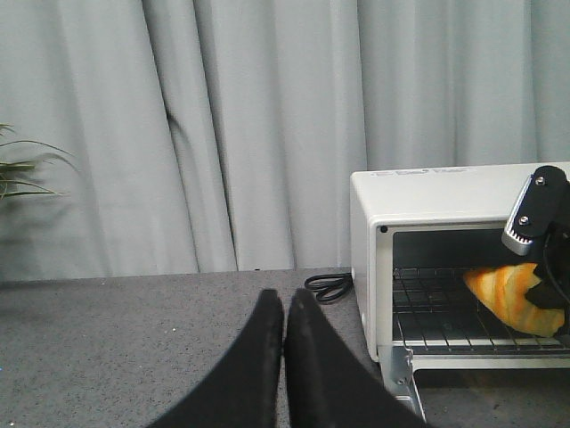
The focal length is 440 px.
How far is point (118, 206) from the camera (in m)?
0.774
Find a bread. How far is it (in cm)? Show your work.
Pixel: (501, 287)
Edges: (497, 316), (536, 277)
Apparent span = sqrt((536 - 497)**2 + (316 - 277)**2) = 55 px
True span ~ 6.1 cm
Distance from the camera = focal length * true span / apparent span = 440 * 6.1 / 55 = 48.8 cm
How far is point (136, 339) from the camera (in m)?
0.634
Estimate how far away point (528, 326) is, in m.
0.459
